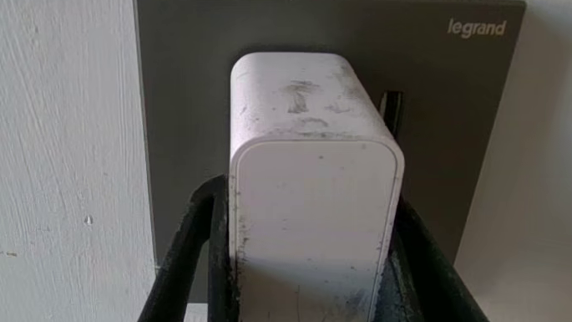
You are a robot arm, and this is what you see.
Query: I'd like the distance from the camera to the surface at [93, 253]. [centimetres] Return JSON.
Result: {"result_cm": 16.1}
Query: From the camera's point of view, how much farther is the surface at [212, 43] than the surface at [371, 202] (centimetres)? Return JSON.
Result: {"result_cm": 3.5}
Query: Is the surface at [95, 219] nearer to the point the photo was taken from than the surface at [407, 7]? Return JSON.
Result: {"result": false}
